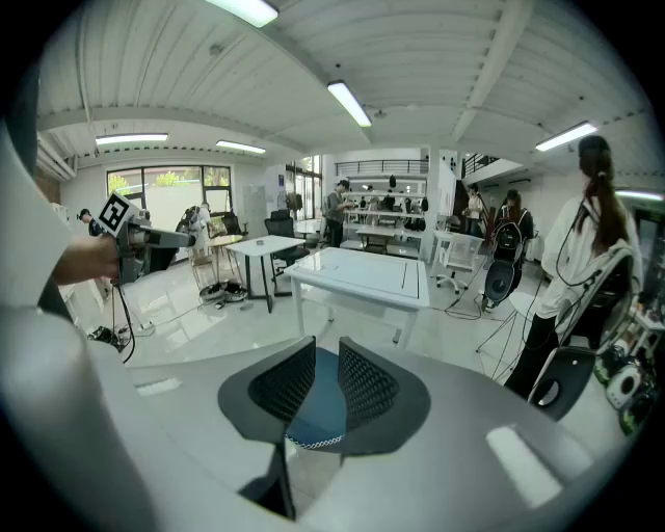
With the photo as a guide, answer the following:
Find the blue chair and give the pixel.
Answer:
(314,414)

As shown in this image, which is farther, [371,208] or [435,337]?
[371,208]

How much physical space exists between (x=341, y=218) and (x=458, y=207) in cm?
433.7

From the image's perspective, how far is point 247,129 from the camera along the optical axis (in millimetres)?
2261

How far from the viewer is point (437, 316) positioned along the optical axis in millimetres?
1531

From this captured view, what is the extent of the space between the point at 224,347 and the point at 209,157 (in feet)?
15.659

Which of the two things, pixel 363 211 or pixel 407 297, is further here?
pixel 363 211

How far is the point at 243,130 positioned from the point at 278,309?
127.42 inches

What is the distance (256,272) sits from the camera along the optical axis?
8.720 ft

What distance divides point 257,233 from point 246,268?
3.479 m

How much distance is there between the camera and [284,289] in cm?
216.0

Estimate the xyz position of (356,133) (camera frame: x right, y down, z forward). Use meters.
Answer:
(0.594, -2.852, 2.858)

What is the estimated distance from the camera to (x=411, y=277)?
2.663 ft

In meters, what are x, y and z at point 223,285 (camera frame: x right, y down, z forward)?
(-1.505, 0.317, 1.976)

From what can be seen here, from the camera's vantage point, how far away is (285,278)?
2.449 meters

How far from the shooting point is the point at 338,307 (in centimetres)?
92.4

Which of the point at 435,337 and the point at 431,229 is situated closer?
the point at 435,337

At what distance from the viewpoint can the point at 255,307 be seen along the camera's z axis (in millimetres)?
1804
